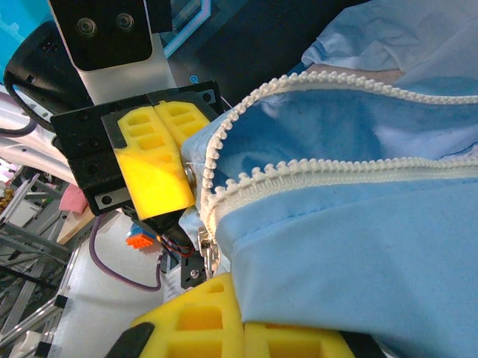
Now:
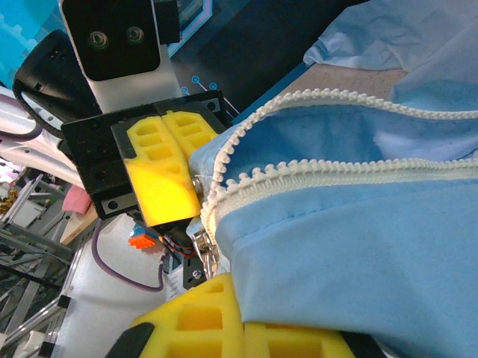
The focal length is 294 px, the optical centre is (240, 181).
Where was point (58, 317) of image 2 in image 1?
[55, 317]
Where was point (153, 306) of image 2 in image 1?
[152, 306]
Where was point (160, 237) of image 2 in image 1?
[158, 237]
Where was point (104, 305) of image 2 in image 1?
[102, 305]
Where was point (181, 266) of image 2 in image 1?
[178, 266]
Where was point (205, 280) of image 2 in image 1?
[204, 279]
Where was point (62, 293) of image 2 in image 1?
[59, 293]
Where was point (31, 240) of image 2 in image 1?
[27, 240]
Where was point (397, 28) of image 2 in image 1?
[395, 29]
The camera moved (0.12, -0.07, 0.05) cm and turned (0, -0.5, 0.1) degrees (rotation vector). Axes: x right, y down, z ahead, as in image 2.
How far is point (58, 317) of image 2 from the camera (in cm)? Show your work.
In image 1: (55, 317)
Lens distortion: small
Without the rotation = (55, 317) rotated by (0, 0.5, -0.1) degrees = (59, 317)
Disparity in x = 59 − 58 = 1 px, too small to triangulate
Depth by eye ≈ 73.1 cm
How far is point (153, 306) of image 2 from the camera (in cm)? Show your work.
In image 1: (152, 306)
Lens distortion: small
Without the rotation = (152, 306) rotated by (0, 0.5, -0.1) degrees = (155, 306)
Disparity in x = 155 − 153 = 2 px, too small to triangulate
Depth by eye ≈ 50.2 cm
